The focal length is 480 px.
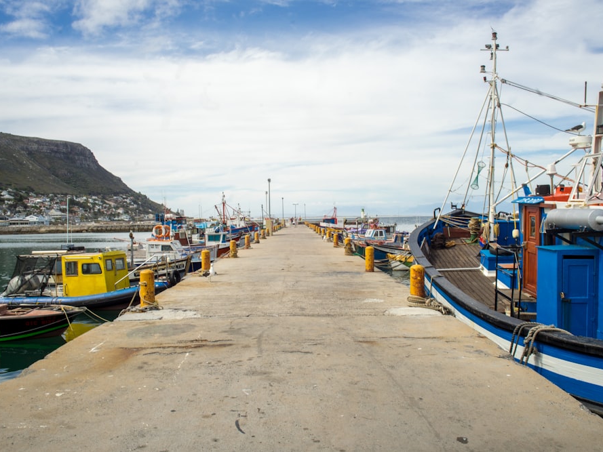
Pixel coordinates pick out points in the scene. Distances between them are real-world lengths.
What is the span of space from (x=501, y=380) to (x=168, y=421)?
3669 mm

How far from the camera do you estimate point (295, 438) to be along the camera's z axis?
4066mm

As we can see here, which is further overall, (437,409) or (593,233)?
(593,233)

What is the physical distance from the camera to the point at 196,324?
321 inches

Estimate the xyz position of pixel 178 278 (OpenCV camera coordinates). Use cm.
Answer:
(-616, 265, 2360)

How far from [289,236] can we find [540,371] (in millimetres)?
33944

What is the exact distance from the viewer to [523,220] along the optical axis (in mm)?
9785

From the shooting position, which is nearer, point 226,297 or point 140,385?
point 140,385

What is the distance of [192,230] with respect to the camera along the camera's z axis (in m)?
45.2

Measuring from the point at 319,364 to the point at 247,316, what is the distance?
3123mm

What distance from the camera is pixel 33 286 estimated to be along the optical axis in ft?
61.6

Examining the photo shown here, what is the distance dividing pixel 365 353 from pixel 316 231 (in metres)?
42.3

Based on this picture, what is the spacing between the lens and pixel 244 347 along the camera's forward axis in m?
6.75

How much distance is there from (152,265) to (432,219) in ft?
43.7

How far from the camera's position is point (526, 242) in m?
9.53

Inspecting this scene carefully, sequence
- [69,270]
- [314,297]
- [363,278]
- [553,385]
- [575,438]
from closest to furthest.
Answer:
[575,438] → [553,385] → [314,297] → [363,278] → [69,270]

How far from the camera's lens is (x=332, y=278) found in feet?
45.0

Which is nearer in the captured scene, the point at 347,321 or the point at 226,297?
the point at 347,321

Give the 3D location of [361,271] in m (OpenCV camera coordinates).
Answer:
(1.96, 1.48, 15.51)

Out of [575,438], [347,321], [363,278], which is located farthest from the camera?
[363,278]

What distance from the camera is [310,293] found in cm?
1119

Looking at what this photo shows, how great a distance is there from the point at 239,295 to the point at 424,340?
5.22 metres

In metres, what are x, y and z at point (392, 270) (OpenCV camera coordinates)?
(6.51, 3.17, 34.19)
